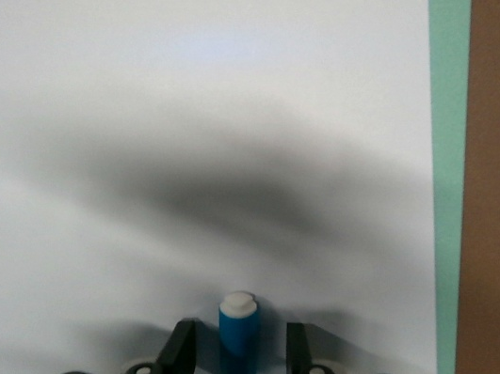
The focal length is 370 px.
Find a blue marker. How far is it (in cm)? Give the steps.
Location: (238, 361)
Endpoints: (219, 363), (257, 363)
Apparent size = 257 - 219 = 38 px
Physical size: about 1.5 cm
Distance from the camera = focal length * physical size / apparent size = 370 * 1.5 / 38 = 14.6 cm
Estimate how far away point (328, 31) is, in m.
0.14
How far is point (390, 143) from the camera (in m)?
0.14
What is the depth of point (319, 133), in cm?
14.4
